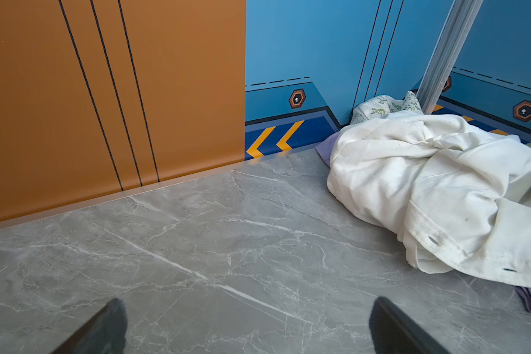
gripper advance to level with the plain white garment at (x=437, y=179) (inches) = 10
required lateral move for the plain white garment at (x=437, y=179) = right
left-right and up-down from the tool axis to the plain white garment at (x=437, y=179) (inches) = 11 to the right; 4 down
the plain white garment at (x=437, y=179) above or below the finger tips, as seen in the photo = above
